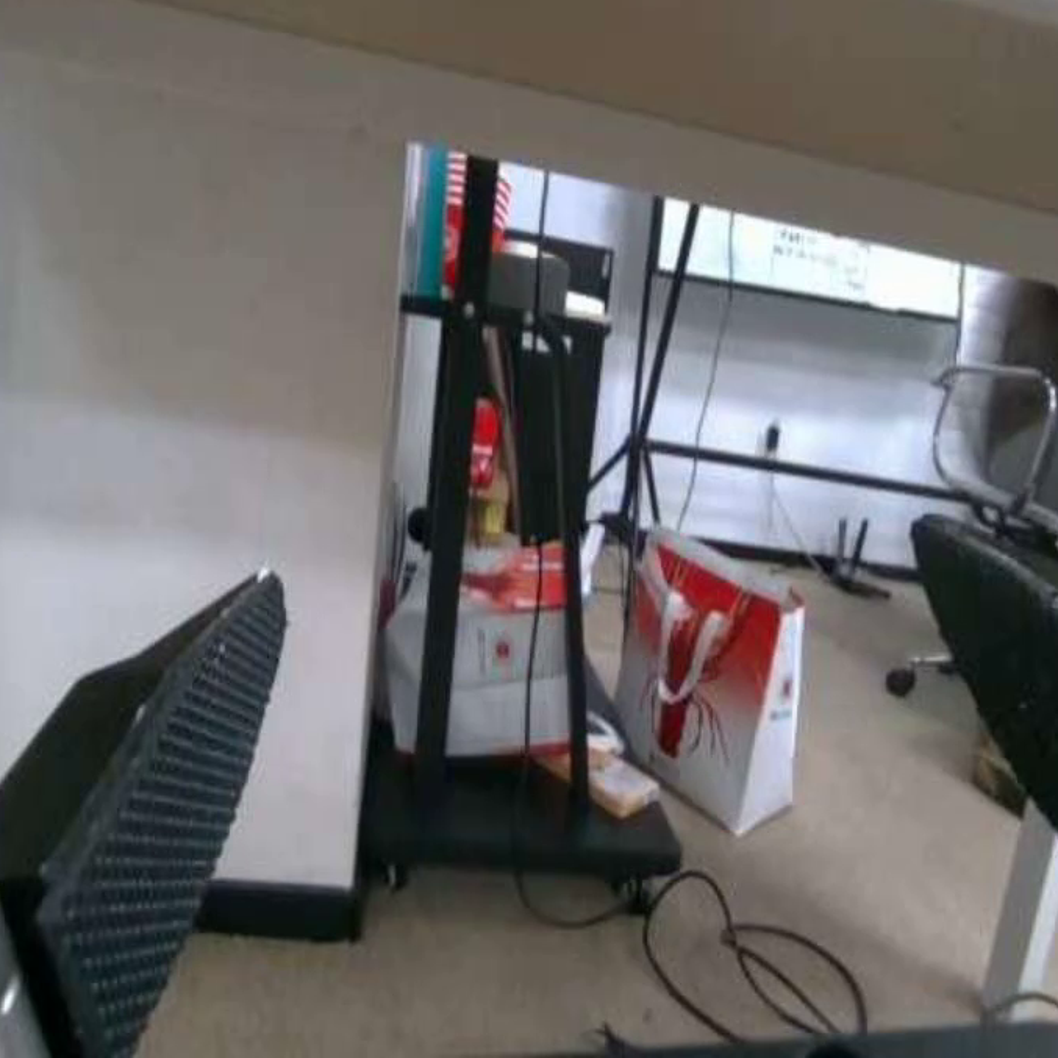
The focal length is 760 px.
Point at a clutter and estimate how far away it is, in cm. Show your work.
Position in the image: (710, 680)
Edges: (620, 675), (799, 688)
Span in pixels = √((799 - 620)² + (688 - 675)²) = 179 px
Physical span ≈ 30.9 cm
Depth = focal length × physical span / span in pixels = 760 × 30.9 / 179 = 131.2 cm
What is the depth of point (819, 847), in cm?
121.7
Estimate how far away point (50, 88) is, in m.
0.701
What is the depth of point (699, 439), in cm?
296.7
